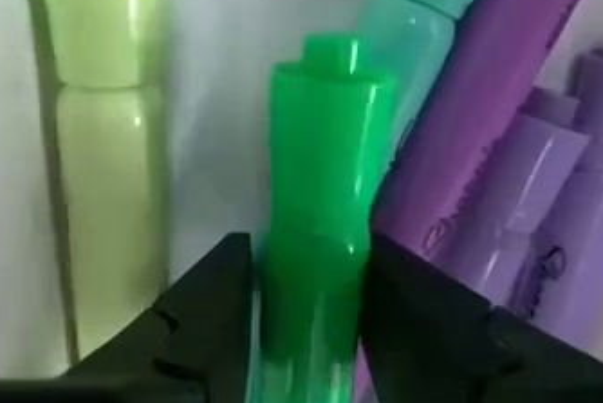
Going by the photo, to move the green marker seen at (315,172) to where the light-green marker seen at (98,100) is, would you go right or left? left
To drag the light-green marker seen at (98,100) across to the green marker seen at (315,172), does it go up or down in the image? down
